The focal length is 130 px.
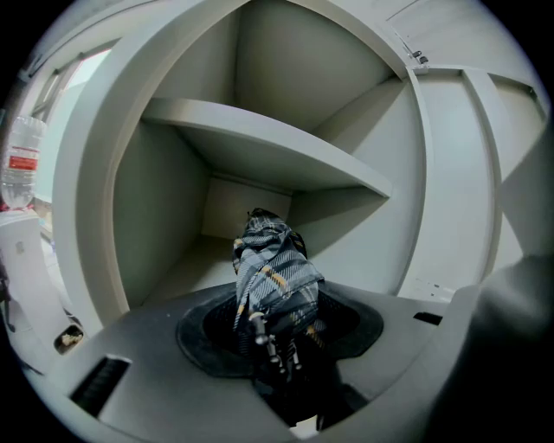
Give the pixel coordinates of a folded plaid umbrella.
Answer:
(273, 272)

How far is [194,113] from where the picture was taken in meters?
0.07

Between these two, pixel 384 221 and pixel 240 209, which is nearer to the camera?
pixel 384 221

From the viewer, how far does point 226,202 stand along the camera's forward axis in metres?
0.41

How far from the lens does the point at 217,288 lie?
0.09 meters

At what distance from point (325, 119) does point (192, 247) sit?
1.715 feet

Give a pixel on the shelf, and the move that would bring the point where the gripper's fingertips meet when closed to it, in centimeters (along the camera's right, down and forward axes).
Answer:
(260,143), offset (-2.2, -11.8, -0.9)

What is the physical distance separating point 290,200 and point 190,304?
44.0 centimetres

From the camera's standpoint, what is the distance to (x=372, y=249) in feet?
0.54

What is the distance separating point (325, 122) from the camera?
0.34m

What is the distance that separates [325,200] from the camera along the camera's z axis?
0.961 ft

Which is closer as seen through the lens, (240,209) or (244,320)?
(244,320)

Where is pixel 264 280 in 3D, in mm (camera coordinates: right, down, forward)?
(-9, 42, 84)

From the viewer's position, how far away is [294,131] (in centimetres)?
10.0

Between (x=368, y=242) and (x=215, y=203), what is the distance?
1.388 feet

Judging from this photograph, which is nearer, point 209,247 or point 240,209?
point 209,247

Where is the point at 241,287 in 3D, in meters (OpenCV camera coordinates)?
(-0.026, 0.049, 0.086)

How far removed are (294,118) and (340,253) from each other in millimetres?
428

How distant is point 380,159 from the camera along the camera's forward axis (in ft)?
0.55

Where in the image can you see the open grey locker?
[165, 252]
